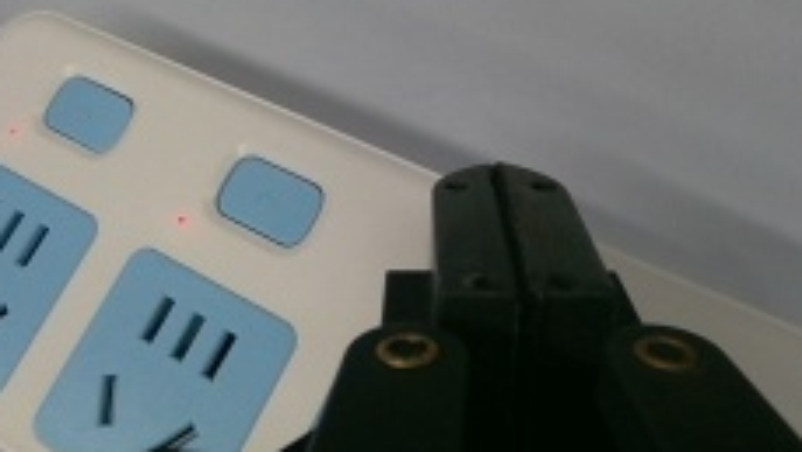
Input: After a left-right flip of the image, is the power strip to the right or left of the blue switch button at (271, 197)?
Output: Right.
Input: Imagine looking back at the camera from the far side of the scene. Would the blue switch button at (271, 197) be on your left or right compared to the power strip?
Output: Left.
